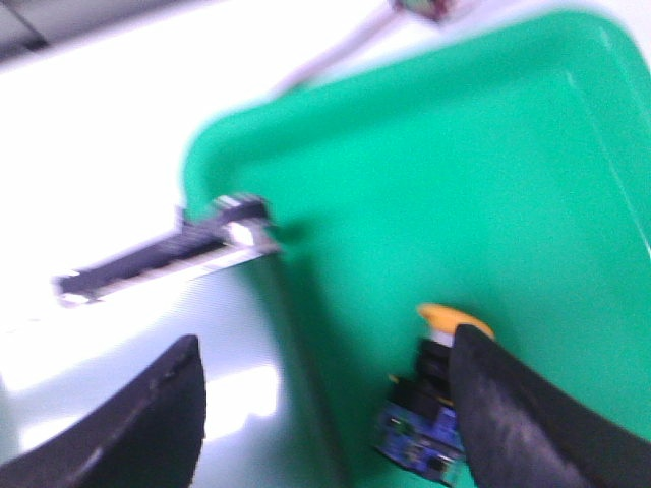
Operator: The green tray at (488,173) is it farther from camera than the button at (432,407)?
A: No B: Yes
Robot: B: Yes
Operator: Is the gap between the camera and the surface at (135,287) smaller than 16 centimeters?
A: Yes B: No
Robot: B: No
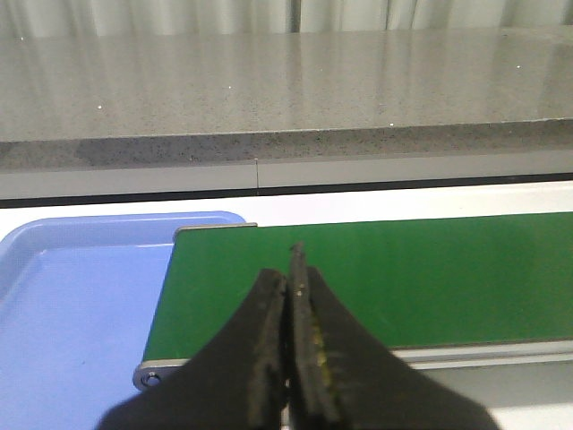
Operator: The blue tray at (72,296) is it farther from camera than the surface at (433,175)?
A: Yes B: No
Robot: B: No
Operator: Is the gap between the camera and the green conveyor belt at (376,279) smaller than 20 centimeters?
A: No B: Yes
Robot: A: No
